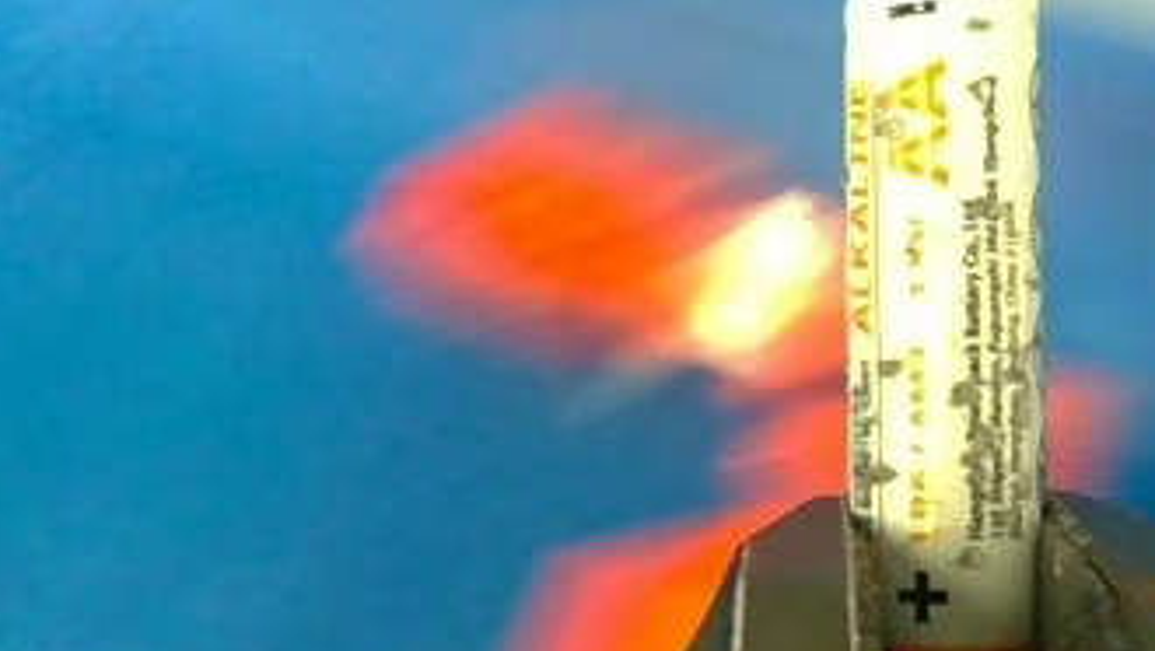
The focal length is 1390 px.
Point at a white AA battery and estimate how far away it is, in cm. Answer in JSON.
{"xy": [946, 61], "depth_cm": 9.7}
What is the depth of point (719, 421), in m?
0.166
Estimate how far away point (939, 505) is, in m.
0.094
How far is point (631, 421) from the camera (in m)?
0.167
